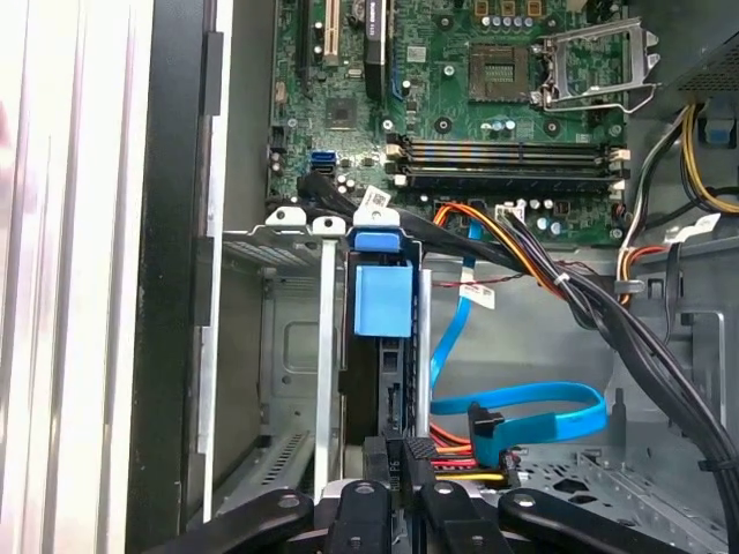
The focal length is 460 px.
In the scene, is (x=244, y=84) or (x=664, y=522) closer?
(x=664, y=522)

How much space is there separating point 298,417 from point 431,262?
0.142m

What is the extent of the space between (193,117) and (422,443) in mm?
138

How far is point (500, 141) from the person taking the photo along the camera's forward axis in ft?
1.032

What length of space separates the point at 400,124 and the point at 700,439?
24.7 cm

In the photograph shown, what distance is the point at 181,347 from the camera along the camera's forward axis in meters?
0.156

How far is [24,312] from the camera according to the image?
337 mm

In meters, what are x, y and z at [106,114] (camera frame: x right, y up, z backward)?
(-0.197, 0.127, -0.344)

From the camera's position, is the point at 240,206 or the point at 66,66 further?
the point at 66,66

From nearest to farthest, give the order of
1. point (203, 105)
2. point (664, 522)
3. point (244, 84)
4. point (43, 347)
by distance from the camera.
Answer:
point (203, 105), point (664, 522), point (244, 84), point (43, 347)

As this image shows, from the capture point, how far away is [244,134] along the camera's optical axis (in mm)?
255

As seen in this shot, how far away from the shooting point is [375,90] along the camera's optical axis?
28.1 centimetres

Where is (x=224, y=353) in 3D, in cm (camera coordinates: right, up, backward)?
(-7.4, -3.7, -23.8)

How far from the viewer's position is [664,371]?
0.703 ft

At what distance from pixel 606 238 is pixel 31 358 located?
0.420m

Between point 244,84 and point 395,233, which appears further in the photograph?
point 244,84

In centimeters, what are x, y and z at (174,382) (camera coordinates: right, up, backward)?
(-6.5, -3.4, -15.5)

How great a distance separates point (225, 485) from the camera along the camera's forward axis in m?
0.211

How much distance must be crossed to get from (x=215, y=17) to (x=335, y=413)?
15.4 centimetres

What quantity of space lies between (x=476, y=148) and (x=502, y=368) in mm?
154

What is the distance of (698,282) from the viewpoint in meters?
0.237

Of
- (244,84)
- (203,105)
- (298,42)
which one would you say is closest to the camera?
(203,105)

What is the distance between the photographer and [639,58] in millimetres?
290
